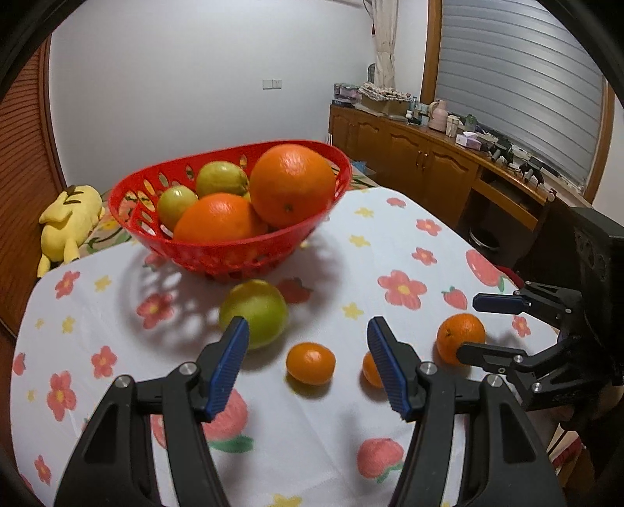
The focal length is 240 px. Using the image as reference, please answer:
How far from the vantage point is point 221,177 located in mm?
260

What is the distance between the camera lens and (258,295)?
0.17 metres

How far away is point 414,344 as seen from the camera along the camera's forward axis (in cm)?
19.5

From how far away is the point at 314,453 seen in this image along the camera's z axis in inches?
4.91

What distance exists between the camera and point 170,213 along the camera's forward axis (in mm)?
221

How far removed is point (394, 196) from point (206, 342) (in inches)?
15.26

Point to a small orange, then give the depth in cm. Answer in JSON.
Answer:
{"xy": [311, 363], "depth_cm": 15.3}

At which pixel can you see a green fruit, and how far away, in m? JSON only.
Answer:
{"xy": [254, 312], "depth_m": 0.160}

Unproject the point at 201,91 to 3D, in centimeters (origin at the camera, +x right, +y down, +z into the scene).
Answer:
(-86.3, -133.9, 141.6)

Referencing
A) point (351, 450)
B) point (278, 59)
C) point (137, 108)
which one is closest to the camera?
point (351, 450)

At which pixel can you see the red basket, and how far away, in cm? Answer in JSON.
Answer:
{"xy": [218, 254], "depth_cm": 15.3}

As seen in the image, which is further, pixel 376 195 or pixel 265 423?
pixel 376 195

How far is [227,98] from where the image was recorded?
156.6 cm

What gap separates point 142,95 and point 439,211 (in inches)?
92.27

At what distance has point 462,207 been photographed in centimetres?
118.0

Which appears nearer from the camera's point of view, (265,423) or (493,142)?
(265,423)

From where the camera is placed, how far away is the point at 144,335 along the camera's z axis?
179mm

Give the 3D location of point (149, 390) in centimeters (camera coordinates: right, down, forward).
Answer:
(-5.7, 4.7, 6.2)

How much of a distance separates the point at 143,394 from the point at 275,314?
0.12m

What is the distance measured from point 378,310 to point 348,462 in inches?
5.66
